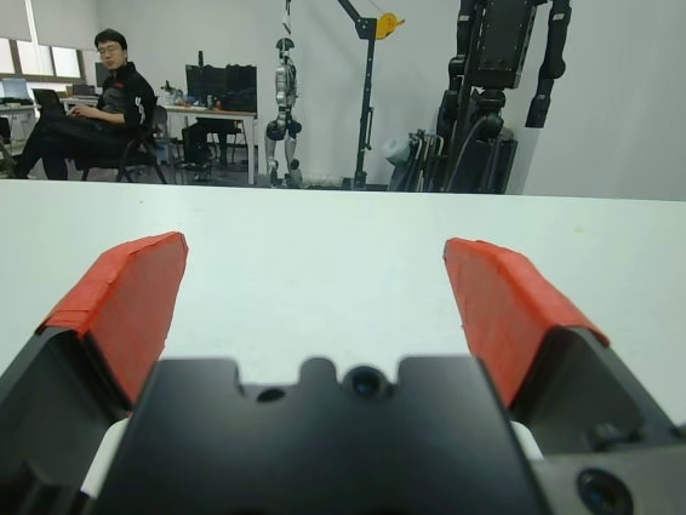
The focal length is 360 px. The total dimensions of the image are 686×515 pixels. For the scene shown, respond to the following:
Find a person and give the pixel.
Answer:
[106, 101]

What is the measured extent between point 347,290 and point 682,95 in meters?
3.266

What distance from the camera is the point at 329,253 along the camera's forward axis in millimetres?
394

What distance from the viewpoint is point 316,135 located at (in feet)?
11.242

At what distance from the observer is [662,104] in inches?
99.31

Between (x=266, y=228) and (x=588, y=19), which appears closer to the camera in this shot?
(x=266, y=228)

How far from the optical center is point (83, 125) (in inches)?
94.51

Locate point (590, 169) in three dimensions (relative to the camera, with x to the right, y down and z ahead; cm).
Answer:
(173.7, -61.8, 271.7)

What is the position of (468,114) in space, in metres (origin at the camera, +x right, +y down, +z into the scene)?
(0.728, -0.832, 2.236)

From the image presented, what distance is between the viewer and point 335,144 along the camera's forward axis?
3446 millimetres

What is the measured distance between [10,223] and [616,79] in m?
3.228

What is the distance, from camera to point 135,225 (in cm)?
45.0

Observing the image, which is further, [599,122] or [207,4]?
[207,4]

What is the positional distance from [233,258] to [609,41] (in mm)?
3087

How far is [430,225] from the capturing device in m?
0.515

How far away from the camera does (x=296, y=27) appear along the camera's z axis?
3.127 meters

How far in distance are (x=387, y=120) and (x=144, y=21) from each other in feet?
9.312

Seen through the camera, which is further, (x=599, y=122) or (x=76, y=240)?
(x=599, y=122)
